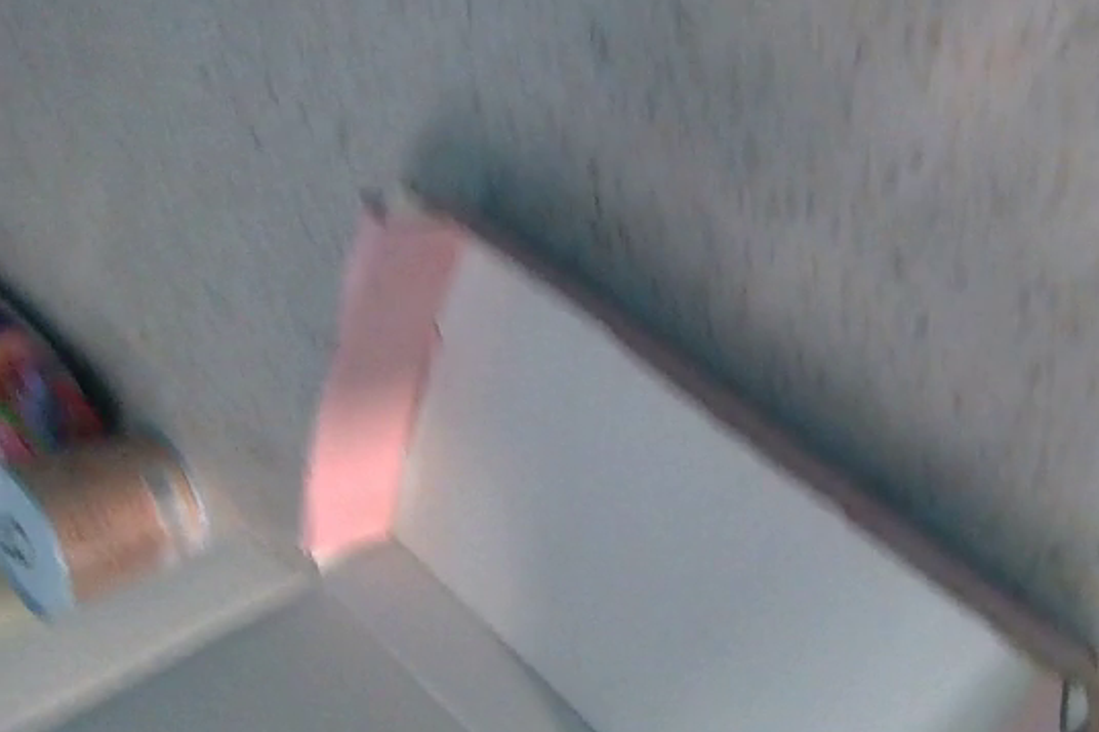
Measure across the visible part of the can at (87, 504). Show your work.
True span ≈ 6.3 cm
Opposite edges: (66, 451), (119, 584)
Span in pixels = √((119 - 66)² + (584 - 451)²) = 143 px
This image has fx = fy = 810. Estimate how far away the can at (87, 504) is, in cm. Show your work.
Distance = focal length · true span / span in pixels = 810 · 6.3 / 143 = 35.7 cm
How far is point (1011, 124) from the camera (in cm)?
15.1
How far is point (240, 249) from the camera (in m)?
0.298
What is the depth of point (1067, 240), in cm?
15.2
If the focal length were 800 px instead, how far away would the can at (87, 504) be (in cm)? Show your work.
Distance = focal length · true span / span in pixels = 800 · 6.3 / 143 = 35.2 cm
